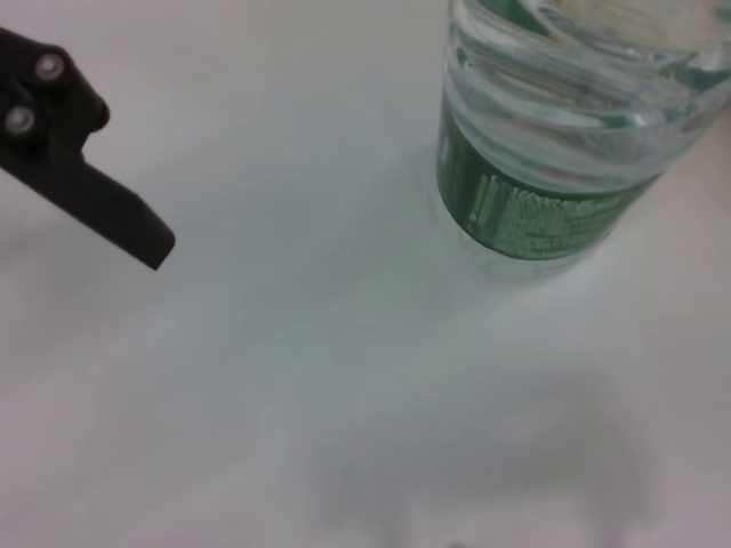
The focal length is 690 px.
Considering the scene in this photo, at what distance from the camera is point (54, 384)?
22.9 cm

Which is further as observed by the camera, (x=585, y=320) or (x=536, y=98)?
(x=585, y=320)

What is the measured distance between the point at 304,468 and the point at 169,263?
0.274ft

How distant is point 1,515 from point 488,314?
0.167 metres

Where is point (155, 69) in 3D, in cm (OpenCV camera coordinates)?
(-8.1, -7.7, 25.9)

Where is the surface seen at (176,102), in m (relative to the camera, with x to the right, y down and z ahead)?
(-0.072, -0.064, 0.255)

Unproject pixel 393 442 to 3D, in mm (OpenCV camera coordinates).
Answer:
(6, 53, 220)

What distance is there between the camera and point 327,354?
0.228 meters

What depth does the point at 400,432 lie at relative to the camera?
0.221 meters

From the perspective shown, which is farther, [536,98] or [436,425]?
[436,425]

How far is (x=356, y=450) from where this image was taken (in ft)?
0.722

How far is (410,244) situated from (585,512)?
0.101m

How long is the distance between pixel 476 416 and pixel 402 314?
0.041 metres

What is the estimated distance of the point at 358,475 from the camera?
218mm

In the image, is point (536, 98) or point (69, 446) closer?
point (536, 98)

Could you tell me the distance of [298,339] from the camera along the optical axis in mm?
230

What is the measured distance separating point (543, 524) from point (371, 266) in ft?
0.320

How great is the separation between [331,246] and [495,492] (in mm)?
96

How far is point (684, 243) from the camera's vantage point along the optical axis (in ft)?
0.771

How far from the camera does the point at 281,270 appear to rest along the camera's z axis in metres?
0.236

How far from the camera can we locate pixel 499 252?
20.4 cm
